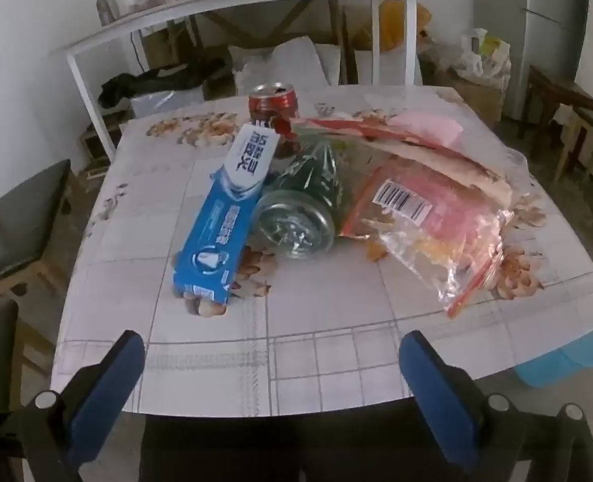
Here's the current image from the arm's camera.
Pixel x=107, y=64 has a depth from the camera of 129.8 cm.
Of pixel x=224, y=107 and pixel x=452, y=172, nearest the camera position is pixel x=452, y=172.
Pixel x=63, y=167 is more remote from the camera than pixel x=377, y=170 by 36.6 cm.
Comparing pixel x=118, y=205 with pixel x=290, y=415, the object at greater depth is pixel x=118, y=205.
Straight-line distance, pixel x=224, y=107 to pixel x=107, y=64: 133.8 cm.
